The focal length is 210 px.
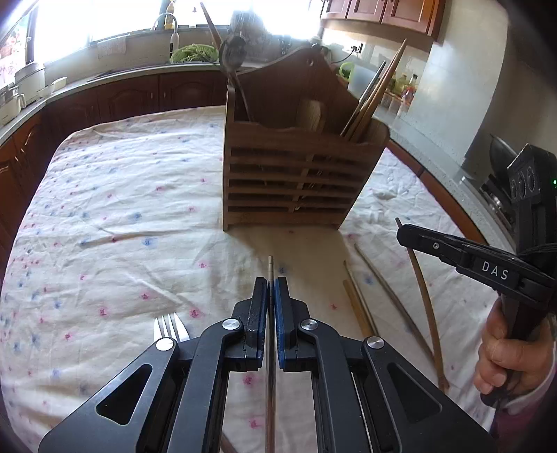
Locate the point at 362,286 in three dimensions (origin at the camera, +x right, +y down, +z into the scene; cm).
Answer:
(10.0, 6.1, 20.6)

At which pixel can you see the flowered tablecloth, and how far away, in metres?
[122, 209], 0.213 metres

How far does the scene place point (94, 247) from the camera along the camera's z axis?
172 millimetres

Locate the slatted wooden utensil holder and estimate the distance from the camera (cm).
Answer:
[296, 174], 18.6 cm

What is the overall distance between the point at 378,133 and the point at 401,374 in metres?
0.197

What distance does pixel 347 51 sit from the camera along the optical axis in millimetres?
1141

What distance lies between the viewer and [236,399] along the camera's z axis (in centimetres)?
11.9

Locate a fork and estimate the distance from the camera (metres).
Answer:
(171,326), 0.145 metres

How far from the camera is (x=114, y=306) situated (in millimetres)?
142

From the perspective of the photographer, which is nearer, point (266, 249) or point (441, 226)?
point (266, 249)

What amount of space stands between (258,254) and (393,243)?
190 millimetres

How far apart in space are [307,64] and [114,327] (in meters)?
0.293

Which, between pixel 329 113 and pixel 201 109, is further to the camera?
pixel 201 109

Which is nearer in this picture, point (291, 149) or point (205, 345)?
point (205, 345)

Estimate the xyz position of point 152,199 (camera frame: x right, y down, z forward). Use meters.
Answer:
(-0.139, -0.035, 0.232)

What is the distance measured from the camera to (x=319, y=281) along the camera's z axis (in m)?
0.203

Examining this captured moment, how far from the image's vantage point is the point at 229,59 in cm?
13.0

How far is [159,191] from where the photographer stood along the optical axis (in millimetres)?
242

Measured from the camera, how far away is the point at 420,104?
0.639 meters

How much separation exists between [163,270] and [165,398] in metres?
0.151

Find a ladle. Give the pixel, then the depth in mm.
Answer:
(232, 52), 127 mm

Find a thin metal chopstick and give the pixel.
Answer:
(271,265)
